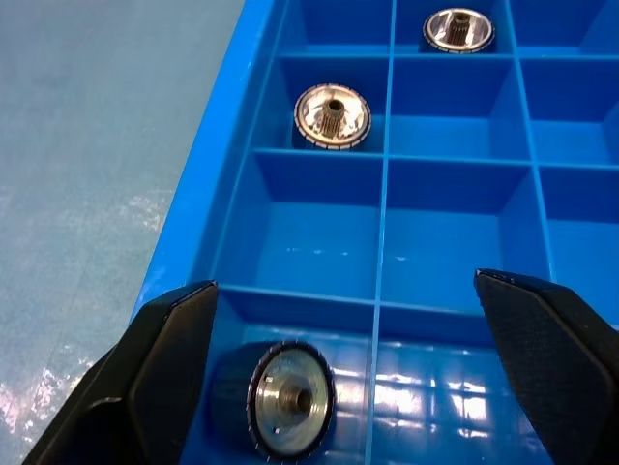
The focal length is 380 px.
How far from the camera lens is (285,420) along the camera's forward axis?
4.53 inches

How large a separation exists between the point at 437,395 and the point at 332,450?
4.2cm

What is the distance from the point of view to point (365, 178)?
16.1 centimetres

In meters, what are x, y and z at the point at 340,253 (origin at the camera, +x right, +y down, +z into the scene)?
(0.012, 0.008, 0.167)

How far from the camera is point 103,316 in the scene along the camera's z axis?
16.7 centimetres

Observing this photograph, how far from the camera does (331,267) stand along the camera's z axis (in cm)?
16.5

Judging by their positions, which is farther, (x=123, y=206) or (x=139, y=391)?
(x=123, y=206)

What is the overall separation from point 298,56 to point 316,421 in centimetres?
15.4

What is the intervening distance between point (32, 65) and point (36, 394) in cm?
22.2

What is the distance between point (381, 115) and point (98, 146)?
0.160 m

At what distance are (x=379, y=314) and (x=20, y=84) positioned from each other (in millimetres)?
278

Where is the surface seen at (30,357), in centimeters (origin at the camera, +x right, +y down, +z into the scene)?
(-12.3, 5.3, 16.1)

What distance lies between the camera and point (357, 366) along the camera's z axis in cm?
14.2

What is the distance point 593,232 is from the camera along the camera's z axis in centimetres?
16.5

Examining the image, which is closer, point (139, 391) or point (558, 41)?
point (139, 391)

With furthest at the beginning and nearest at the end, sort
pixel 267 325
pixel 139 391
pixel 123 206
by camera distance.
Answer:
pixel 123 206
pixel 267 325
pixel 139 391

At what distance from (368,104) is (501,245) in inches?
3.66

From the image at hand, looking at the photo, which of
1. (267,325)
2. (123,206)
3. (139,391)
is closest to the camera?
(139,391)

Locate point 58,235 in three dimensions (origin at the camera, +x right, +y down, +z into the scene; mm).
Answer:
(-129, 0, 189)

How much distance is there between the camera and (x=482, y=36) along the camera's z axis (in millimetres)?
184

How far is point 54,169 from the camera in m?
0.210

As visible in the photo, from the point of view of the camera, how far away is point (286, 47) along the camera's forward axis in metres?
0.187
